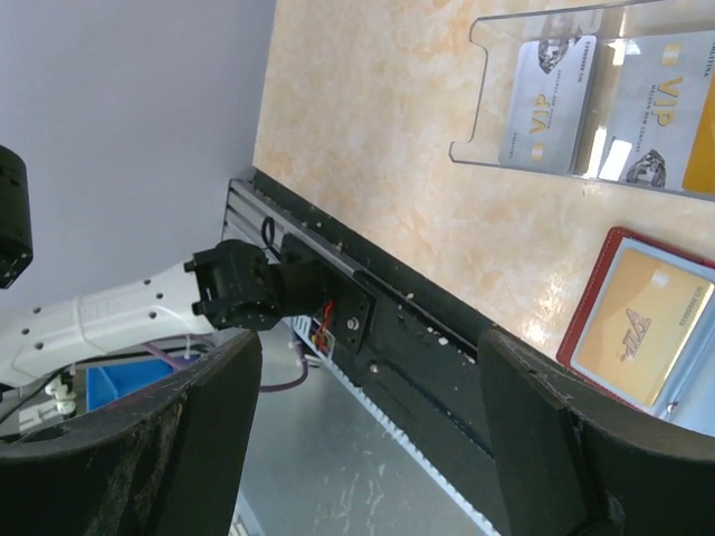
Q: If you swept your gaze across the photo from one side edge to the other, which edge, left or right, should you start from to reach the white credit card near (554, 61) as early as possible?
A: right
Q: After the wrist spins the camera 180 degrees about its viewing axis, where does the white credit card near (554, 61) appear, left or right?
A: left
